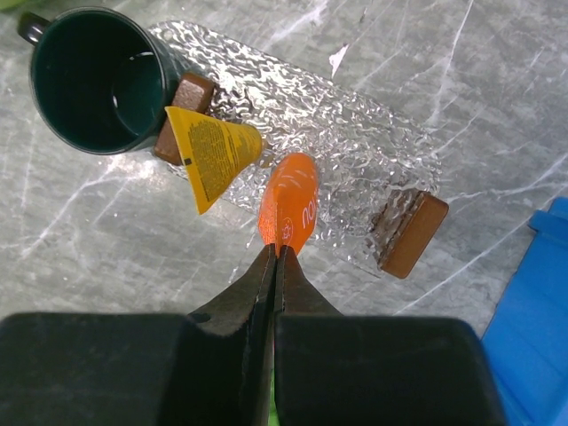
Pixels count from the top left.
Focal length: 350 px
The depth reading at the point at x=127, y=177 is thirteen inches.
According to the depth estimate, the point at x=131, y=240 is thirteen inches from the camera.
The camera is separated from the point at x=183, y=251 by thirteen inches.
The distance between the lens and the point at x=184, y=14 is eleven inches.
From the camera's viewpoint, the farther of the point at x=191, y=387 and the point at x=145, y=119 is the point at x=145, y=119.
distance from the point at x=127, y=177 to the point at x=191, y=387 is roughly thirteen inches
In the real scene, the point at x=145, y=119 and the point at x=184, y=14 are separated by four inches, point to point.
